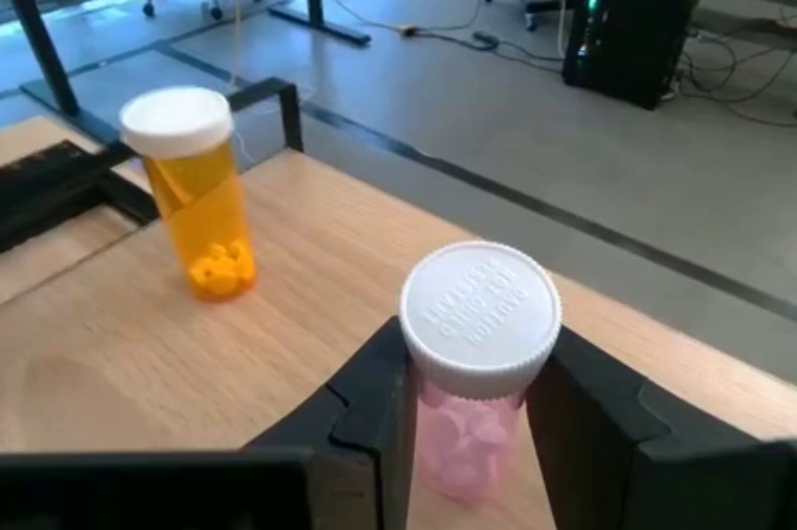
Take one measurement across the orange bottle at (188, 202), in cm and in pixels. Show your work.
Real size ≈ 6.4 cm
Edges: (171, 88), (203, 297)
Size in pixels = √((203 − 171)² + (297 − 88)²) = 211 px
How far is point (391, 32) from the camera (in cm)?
293.2
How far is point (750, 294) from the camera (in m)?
1.556
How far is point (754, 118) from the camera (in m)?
2.364
